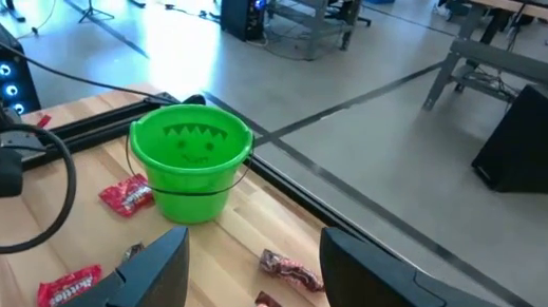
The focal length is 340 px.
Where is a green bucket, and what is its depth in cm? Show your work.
Location: (191, 140)
Edges: (176, 105), (222, 209)
Apparent span = sqrt((222 - 176)**2 + (209 - 105)**2) = 114 px
True span ~ 17.7 cm
Depth = focal length * true span / apparent span = 340 * 17.7 / 114 = 52.8 cm
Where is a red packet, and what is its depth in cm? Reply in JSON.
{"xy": [57, 291], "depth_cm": 41.8}
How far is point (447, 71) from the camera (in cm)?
260.0
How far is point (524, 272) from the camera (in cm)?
160.1
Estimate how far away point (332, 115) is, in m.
2.58
